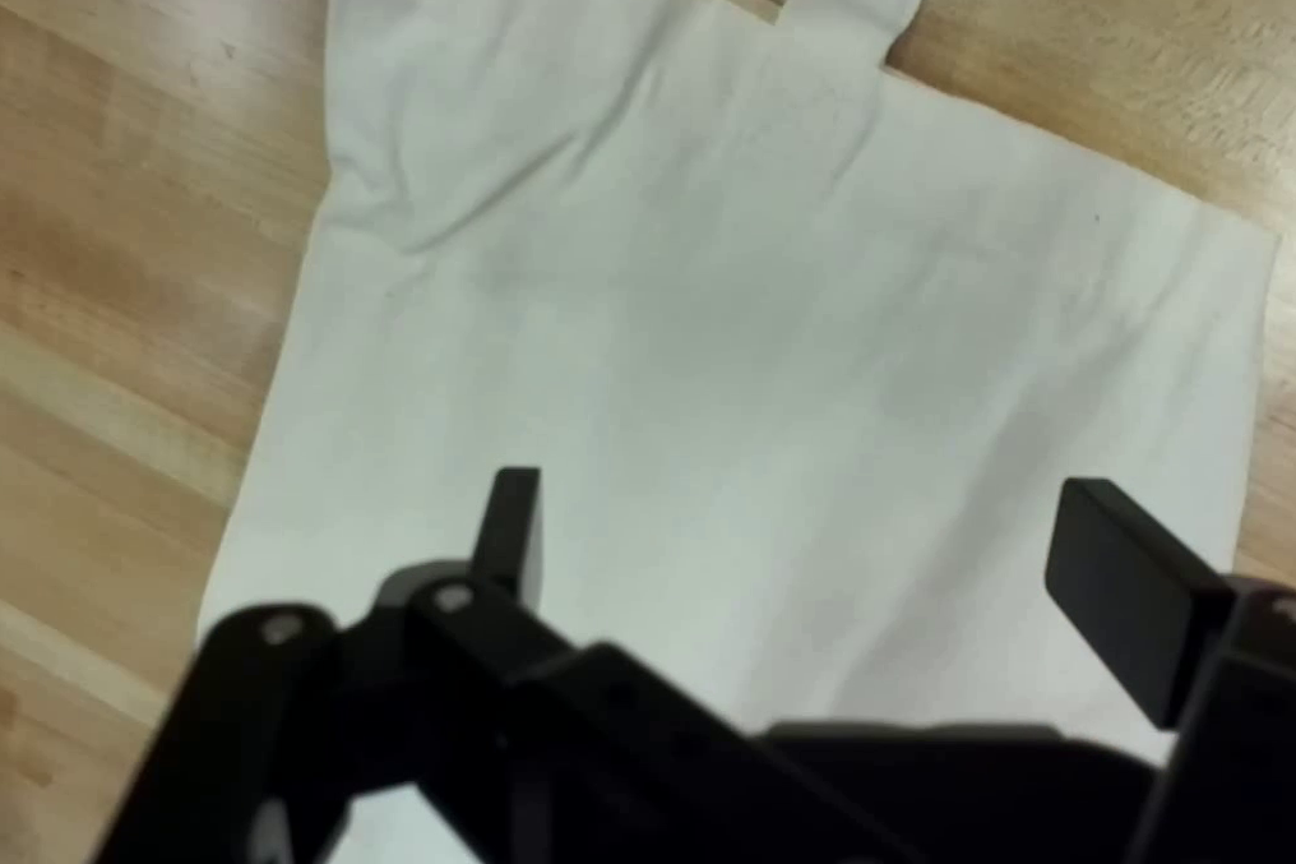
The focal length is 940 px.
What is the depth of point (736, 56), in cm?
21.1
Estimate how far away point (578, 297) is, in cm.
22.8
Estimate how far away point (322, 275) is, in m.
0.238
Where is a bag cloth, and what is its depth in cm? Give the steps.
Position in the image: (716, 278)
Opposite edges: (311, 237), (1252, 415)
Size in the image = √((1252 - 311)² + (415 - 237)²) = 958 px
True size ≈ 21.8 cm
Distance from the camera = focal length · true size / size in the image = 940 · 21.8 / 958 = 21.4 cm
